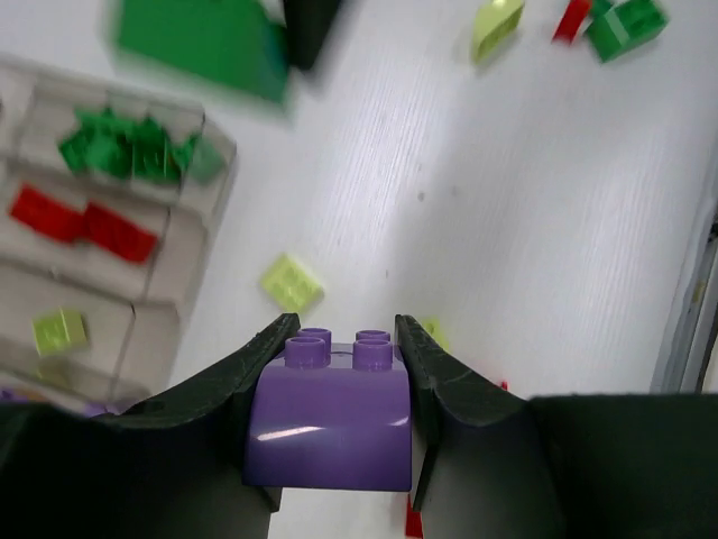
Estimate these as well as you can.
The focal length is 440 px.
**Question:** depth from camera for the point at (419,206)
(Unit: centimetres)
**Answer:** 36.3 centimetres

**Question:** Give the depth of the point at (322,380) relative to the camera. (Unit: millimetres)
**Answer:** 90 millimetres

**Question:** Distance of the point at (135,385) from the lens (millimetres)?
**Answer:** 382 millimetres

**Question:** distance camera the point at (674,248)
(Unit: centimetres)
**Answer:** 33.3 centimetres

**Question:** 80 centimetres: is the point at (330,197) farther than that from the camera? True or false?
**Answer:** False

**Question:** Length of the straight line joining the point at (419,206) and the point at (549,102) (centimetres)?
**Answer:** 13.5 centimetres

